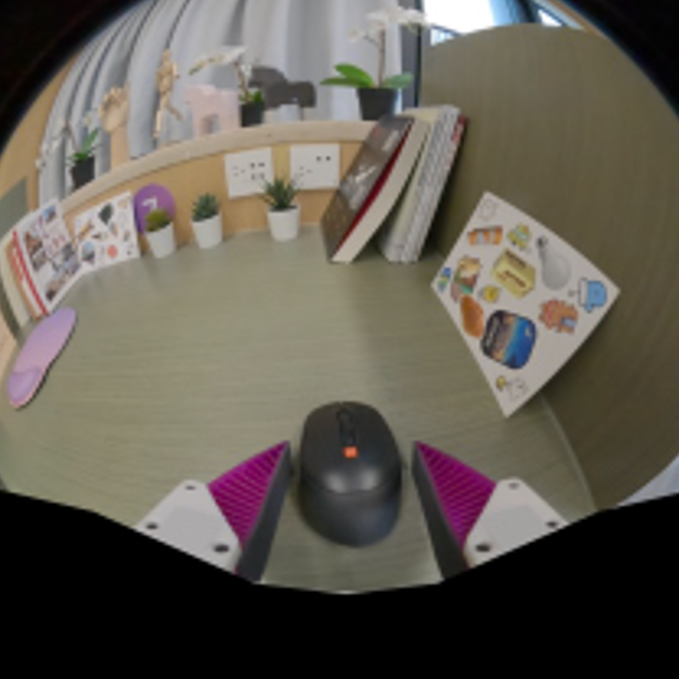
What's the z-distance of the point at 360,344 from the camera? 288 millimetres
Is the point at 308,363 nearer the camera than the point at 142,315, or is it the reverse? the point at 308,363
Work out how far the point at 233,383 is from the camera's viewpoint. 251 millimetres
